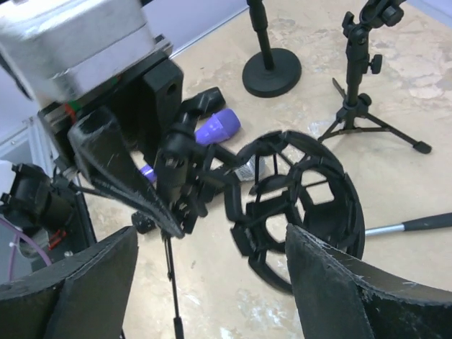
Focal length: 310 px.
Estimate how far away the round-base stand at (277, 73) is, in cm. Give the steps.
Real size: about 10.7 cm
Endpoints: (242, 73), (301, 73)
Apparent size = 301 - 242 = 59 px
Depth = focal length * real size / apparent size = 310 * 10.7 / 59 = 56.2 cm
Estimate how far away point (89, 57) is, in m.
0.101
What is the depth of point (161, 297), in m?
0.470
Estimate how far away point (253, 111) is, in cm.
56.6
